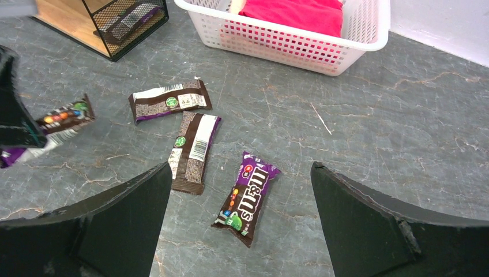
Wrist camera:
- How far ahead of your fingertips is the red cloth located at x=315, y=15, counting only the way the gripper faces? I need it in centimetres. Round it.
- 40 cm
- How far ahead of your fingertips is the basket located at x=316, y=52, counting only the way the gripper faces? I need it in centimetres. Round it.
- 29 cm
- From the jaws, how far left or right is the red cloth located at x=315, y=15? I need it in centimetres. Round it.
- 14 cm right
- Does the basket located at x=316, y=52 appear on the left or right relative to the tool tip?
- Right
